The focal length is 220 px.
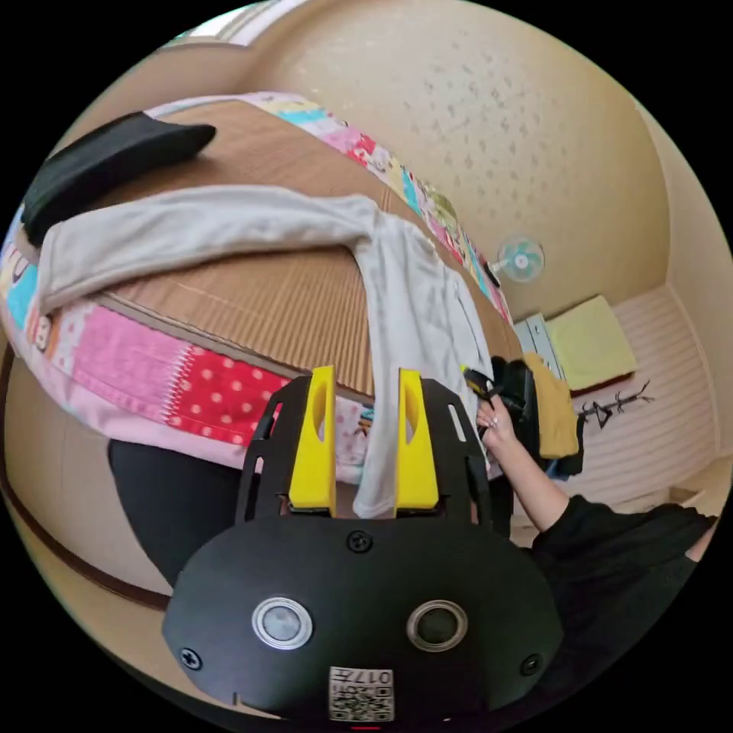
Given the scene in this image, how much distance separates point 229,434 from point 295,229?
33.8 cm

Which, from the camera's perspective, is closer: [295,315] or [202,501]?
[202,501]

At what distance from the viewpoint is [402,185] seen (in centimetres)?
109.0

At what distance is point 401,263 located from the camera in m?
0.533

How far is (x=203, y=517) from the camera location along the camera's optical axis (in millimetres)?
170

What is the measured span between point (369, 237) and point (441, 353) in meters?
0.349

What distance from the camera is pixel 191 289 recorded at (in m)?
0.220

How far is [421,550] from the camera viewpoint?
0.044 meters

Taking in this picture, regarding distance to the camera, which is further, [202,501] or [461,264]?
[461,264]

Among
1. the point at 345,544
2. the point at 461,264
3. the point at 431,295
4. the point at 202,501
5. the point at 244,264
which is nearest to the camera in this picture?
the point at 345,544

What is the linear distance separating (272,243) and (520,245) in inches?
88.10

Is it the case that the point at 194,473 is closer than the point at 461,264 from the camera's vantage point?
Yes

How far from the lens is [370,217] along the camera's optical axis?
1.557ft

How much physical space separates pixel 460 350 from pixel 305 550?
69.6 centimetres

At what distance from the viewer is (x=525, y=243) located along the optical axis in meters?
1.483

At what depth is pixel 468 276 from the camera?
122.4 centimetres

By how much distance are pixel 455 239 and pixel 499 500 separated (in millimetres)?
1722

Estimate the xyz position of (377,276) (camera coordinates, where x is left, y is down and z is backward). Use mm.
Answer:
(-18, -217, -452)

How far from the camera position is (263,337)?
0.268 metres

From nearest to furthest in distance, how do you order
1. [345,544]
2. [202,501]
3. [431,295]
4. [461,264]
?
[345,544] → [202,501] → [431,295] → [461,264]

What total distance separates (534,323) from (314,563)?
3.562 meters

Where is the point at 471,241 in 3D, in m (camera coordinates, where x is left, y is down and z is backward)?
(-1.064, -1.376, -1.861)

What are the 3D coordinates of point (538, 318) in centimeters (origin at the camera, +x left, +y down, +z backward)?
(-246.1, -79.8, -251.5)
